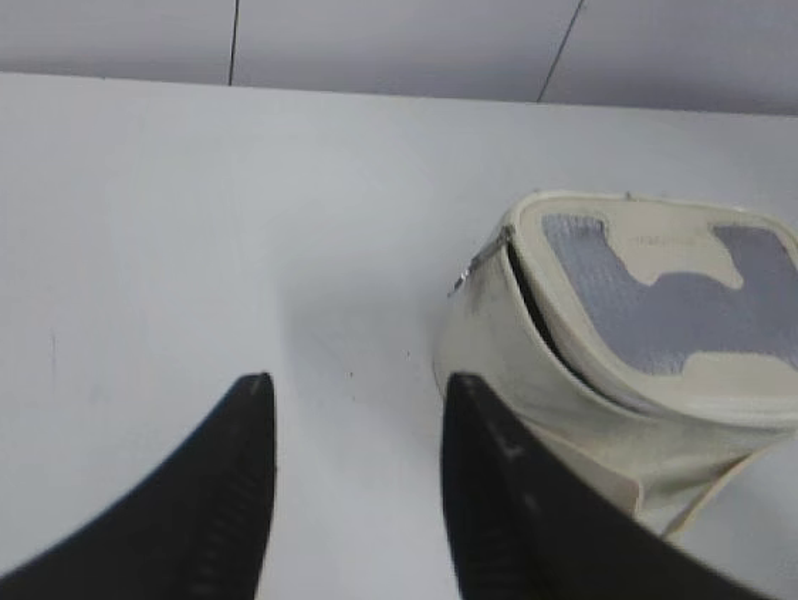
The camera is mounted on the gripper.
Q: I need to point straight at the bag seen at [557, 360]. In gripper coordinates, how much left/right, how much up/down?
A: 10.0 centimetres to the right / 10.4 centimetres down
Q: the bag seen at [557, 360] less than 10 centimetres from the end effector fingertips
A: no
